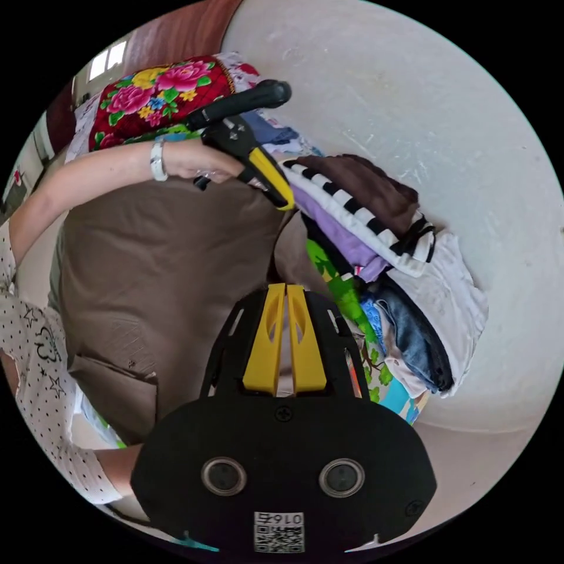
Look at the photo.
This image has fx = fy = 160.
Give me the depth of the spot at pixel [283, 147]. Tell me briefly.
Close to 545 mm.

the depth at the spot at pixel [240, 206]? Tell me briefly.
413 mm from the camera.

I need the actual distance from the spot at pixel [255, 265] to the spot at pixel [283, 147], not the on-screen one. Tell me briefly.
About 559 mm apart.

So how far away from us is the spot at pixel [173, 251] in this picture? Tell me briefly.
Maybe 327 mm.

